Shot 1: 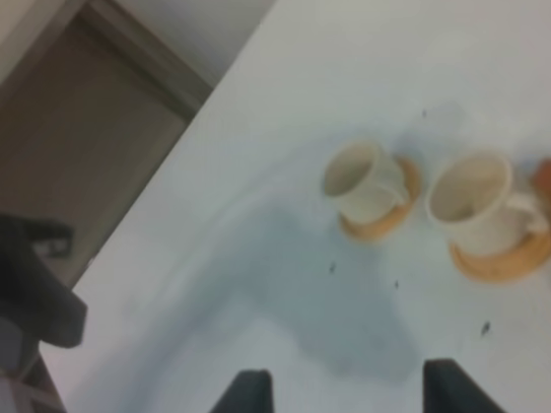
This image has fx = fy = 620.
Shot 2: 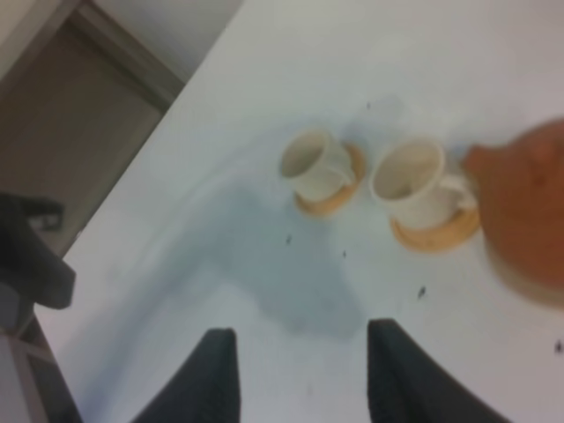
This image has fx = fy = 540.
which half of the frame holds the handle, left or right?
right
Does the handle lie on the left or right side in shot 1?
right
